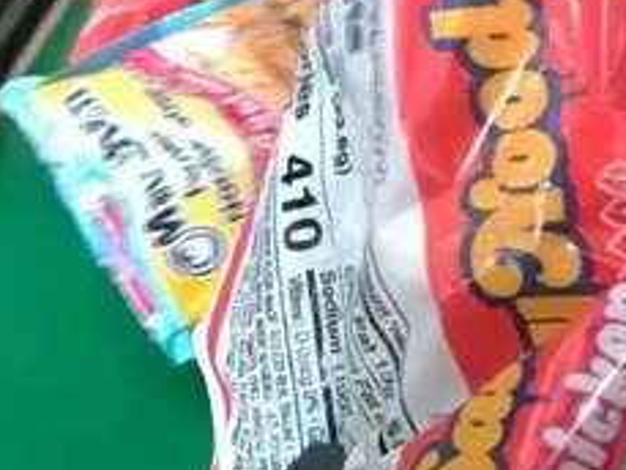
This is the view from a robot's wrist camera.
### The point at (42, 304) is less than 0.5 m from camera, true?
Yep.

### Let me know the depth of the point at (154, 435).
0.298 m or so.

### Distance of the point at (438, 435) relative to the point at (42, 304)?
Around 0.277 m, point to point.

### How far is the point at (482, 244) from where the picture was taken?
The depth is 0.082 m.

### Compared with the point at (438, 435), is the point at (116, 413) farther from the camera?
Yep.

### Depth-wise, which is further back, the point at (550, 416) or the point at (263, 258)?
That would be the point at (263, 258).

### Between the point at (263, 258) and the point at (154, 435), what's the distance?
It's about 0.197 m.

